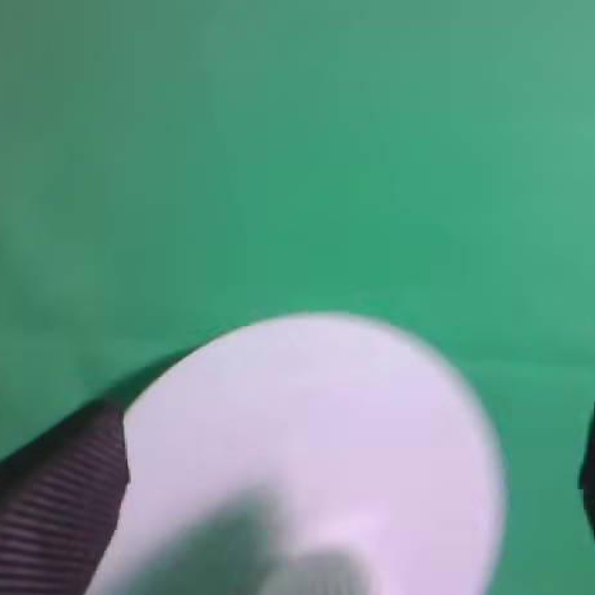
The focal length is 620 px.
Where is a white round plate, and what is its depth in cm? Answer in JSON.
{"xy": [330, 413], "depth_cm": 17.6}
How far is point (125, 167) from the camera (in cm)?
18.6
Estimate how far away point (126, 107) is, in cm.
18.7
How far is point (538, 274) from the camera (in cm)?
19.2
